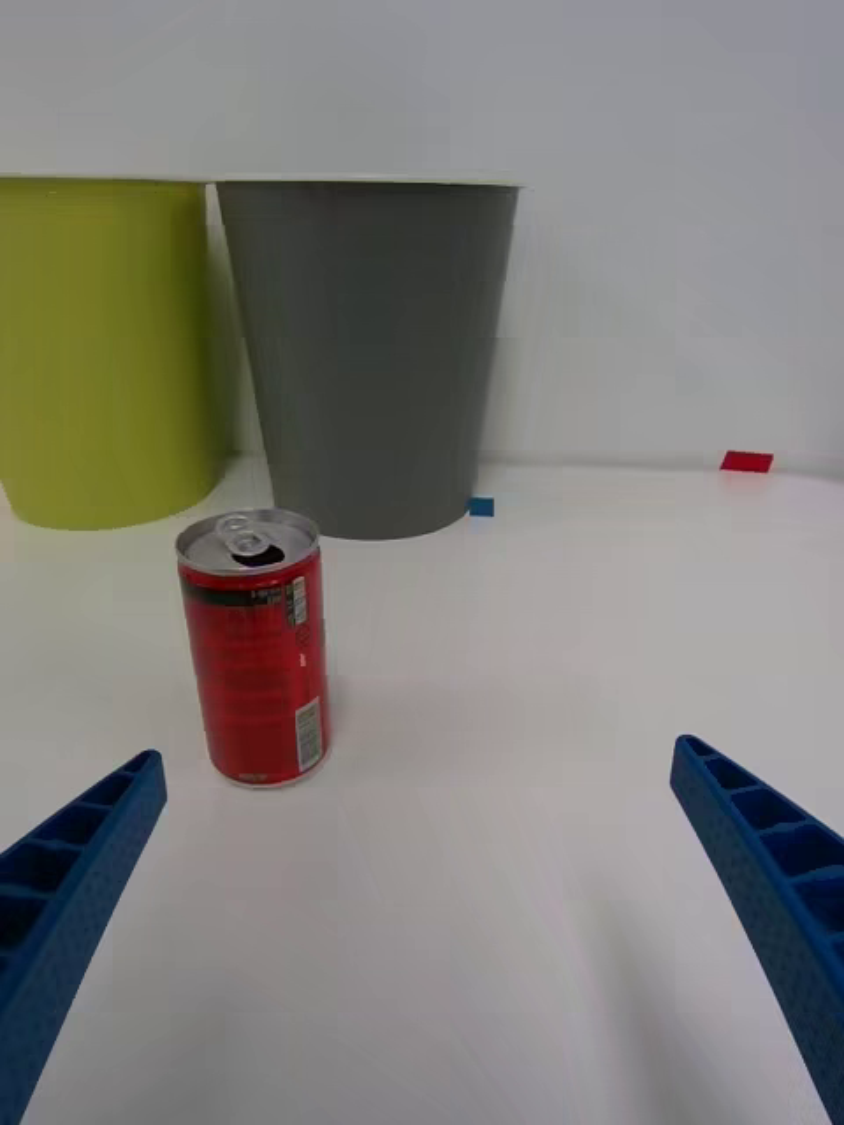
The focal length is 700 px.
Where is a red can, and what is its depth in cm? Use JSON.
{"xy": [254, 647], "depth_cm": 24.7}
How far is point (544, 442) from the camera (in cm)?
63.9
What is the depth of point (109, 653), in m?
0.366
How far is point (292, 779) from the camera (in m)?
0.283
